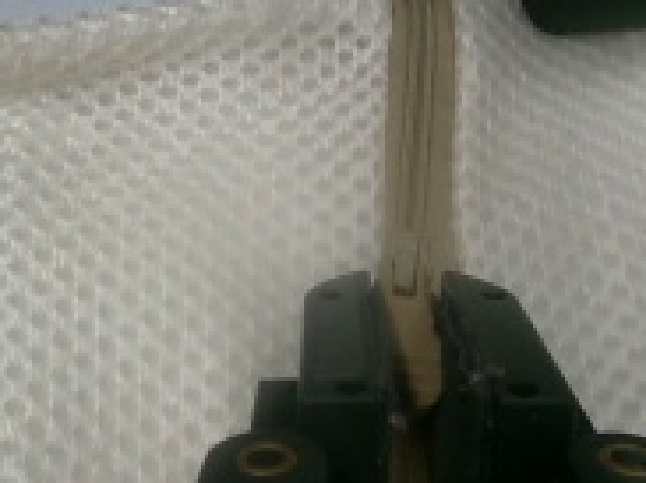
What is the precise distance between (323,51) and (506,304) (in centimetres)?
6.6

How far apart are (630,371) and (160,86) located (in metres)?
0.092

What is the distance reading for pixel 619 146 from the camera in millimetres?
136

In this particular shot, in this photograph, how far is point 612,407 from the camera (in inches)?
4.73

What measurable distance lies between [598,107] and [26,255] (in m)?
0.101

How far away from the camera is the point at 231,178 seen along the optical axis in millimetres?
130

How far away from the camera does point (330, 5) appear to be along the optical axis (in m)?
0.140

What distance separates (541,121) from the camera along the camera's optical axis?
0.137 m

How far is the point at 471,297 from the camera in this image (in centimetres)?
9.4

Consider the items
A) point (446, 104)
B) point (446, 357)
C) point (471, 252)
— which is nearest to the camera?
point (446, 357)

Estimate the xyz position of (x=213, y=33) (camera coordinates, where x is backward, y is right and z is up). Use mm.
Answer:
(-137, -19, 36)

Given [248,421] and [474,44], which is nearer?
[248,421]

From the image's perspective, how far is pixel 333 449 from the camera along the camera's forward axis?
0.243 ft

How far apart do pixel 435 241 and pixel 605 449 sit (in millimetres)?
46

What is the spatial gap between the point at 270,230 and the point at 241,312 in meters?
0.014

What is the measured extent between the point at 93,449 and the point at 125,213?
0.039 meters

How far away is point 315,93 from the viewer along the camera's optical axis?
13.6 cm

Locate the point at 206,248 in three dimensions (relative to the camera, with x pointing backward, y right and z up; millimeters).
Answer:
(-126, -19, -1)

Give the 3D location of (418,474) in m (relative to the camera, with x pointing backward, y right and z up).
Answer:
(-0.093, 0.012, -0.029)

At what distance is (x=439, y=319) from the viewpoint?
9.6 cm

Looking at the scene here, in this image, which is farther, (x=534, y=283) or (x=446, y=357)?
(x=534, y=283)

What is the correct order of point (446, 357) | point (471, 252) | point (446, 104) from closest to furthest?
point (446, 357)
point (471, 252)
point (446, 104)

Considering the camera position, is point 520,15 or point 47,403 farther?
point 520,15
